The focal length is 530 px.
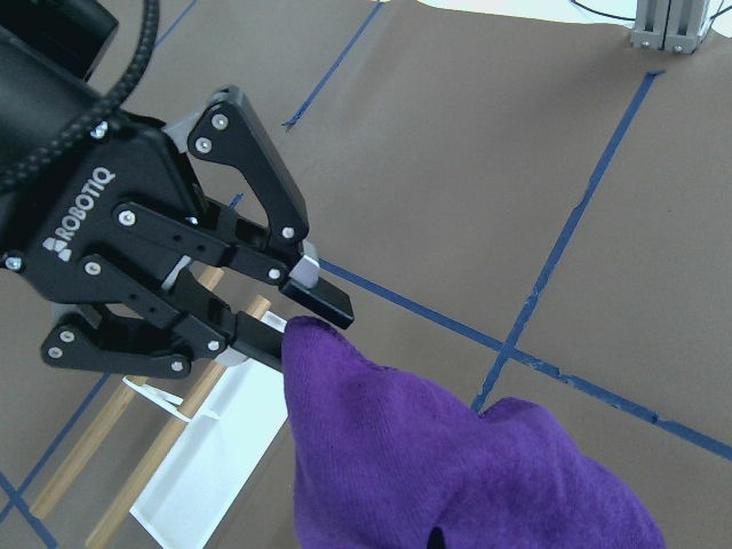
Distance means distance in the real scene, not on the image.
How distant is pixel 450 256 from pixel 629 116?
238mm

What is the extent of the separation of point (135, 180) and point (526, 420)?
181 millimetres

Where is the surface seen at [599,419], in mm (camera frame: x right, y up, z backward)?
(189, -119, -429)

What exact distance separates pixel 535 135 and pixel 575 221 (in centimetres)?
11.9

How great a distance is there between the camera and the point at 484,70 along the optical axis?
650mm

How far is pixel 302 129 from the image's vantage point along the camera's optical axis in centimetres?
71.4

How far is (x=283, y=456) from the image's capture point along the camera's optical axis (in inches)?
20.00

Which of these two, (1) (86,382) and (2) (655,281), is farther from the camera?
(1) (86,382)

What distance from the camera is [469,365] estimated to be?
19.15 inches

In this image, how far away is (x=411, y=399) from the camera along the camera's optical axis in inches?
8.01

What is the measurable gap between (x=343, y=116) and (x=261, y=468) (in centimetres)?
44.4

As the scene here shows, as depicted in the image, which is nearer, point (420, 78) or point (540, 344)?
point (540, 344)

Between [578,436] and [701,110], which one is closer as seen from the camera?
[578,436]

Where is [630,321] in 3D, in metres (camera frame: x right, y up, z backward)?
(0.227, -0.042, -0.455)

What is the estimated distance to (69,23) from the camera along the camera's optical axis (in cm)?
19.2

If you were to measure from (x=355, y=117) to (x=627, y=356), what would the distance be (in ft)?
1.43

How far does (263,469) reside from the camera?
1.669 ft

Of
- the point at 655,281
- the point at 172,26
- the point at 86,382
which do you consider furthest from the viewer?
the point at 172,26

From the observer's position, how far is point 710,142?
1.657 ft

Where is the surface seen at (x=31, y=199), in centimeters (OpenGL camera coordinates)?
(-12.0, 2.6, -18.9)

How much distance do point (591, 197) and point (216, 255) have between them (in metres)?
0.43

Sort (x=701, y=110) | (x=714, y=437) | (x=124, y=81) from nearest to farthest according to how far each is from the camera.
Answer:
(x=124, y=81)
(x=714, y=437)
(x=701, y=110)

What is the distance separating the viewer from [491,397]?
466 millimetres
